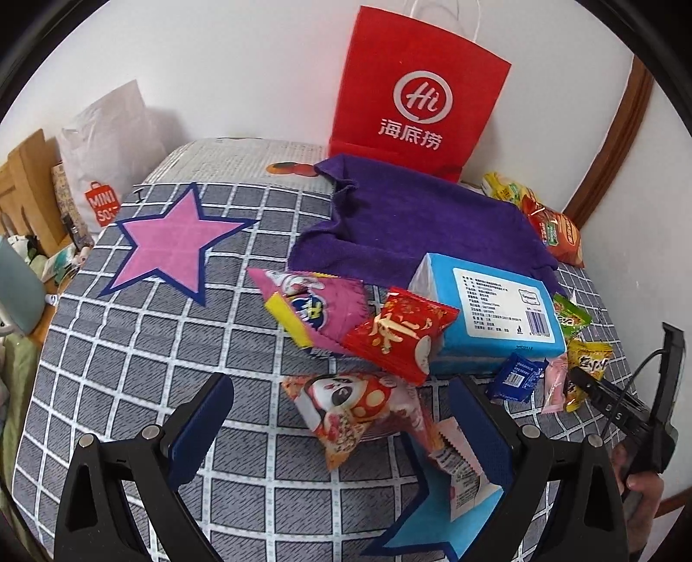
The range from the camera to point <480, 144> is 0.425 m.
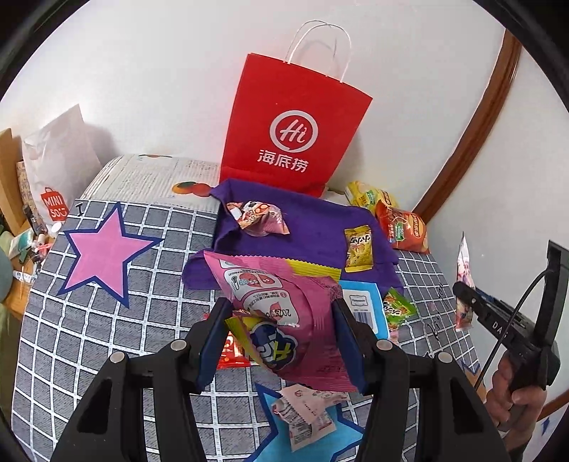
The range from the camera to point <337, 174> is 0.560 m.
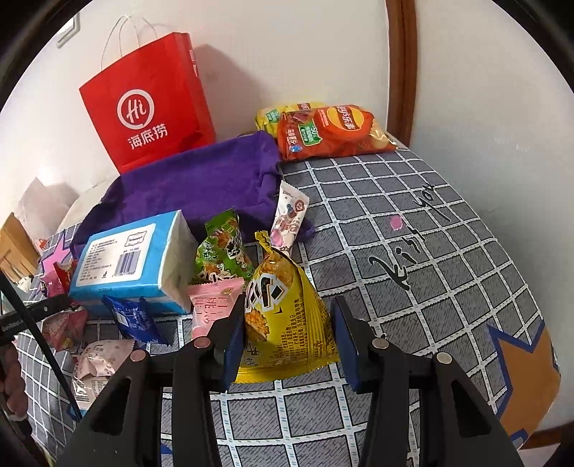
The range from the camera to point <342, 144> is 0.314 m.
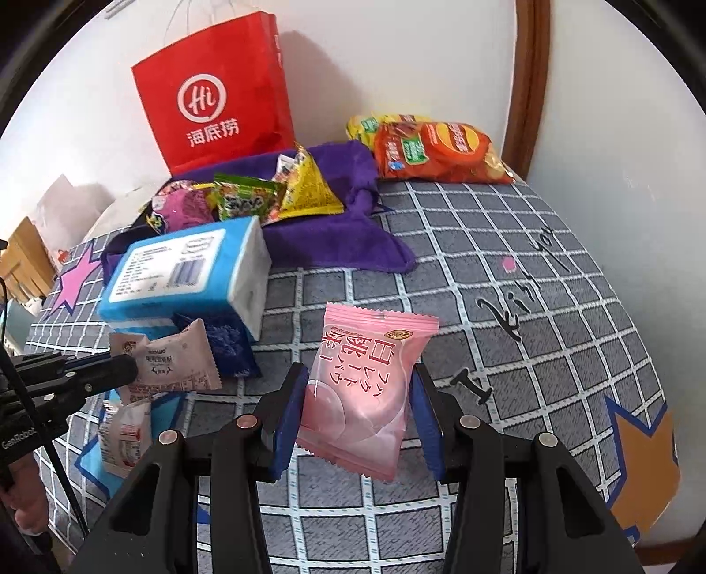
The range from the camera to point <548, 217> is 0.286 m.
